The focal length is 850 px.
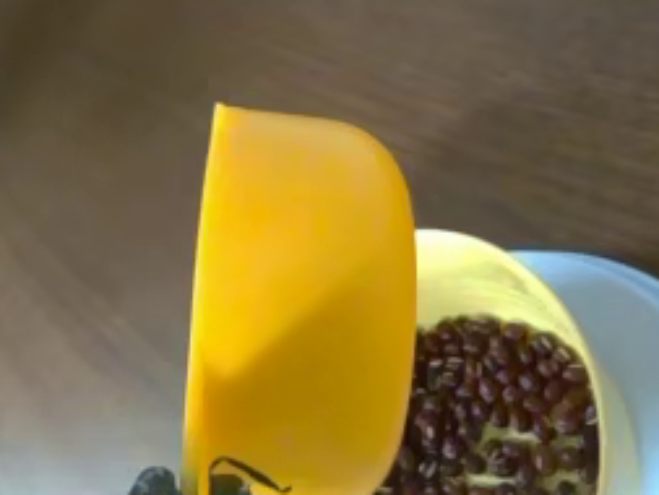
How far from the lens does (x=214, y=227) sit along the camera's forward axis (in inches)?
4.31

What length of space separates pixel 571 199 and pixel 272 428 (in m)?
0.236

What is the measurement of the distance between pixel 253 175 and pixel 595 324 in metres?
0.166

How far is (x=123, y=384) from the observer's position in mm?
450

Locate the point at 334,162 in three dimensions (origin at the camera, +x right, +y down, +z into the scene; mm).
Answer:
(0, -12, 123)

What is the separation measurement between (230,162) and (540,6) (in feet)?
0.898

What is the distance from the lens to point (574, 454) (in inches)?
9.38

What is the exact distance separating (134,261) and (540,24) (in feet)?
0.837

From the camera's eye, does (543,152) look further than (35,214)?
No

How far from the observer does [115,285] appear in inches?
19.14

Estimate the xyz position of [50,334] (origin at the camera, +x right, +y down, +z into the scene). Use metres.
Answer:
(-0.174, 0.055, 0.512)

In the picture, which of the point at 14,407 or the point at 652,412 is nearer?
the point at 652,412

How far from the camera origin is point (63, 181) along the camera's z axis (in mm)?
567

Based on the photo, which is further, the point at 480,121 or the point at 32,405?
the point at 32,405

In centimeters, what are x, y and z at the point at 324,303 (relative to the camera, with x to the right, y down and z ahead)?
(-0.1, 0.7, 11.0)

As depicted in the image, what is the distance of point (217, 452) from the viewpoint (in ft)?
0.341

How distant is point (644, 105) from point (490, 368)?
11.8cm

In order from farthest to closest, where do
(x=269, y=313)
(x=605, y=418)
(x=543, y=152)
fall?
(x=543, y=152)
(x=605, y=418)
(x=269, y=313)

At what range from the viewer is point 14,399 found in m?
0.516

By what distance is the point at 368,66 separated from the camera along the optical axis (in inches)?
16.10

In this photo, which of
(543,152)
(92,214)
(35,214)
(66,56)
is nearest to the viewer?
(543,152)

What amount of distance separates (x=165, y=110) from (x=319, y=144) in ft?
1.328

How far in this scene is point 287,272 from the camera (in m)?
0.110
